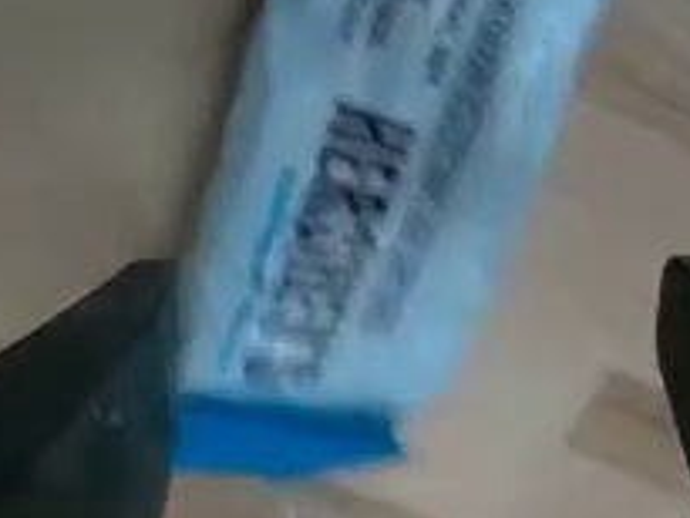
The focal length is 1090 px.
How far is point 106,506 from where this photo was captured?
0.08 meters

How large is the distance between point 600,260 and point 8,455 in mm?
85

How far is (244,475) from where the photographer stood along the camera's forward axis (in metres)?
0.13

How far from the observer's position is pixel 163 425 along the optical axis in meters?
0.10

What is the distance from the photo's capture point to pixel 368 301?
11.5cm

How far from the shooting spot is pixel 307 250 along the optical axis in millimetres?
111

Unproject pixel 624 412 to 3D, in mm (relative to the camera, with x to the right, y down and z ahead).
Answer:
(37, 20, 148)

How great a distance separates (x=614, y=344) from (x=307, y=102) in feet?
0.20

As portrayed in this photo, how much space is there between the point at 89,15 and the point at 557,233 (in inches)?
2.38

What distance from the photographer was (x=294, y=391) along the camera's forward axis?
11.8 cm

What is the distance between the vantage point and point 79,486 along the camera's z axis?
0.07 metres

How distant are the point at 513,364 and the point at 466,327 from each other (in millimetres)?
20

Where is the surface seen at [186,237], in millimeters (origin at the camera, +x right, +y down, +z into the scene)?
(-17, -3, 118)

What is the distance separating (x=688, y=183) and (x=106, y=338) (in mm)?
78

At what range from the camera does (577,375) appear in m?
0.14

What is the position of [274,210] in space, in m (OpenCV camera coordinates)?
(-0.007, -0.005, 0.108)

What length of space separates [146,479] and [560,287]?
0.06m

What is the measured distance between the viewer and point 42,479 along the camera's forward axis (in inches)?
2.68
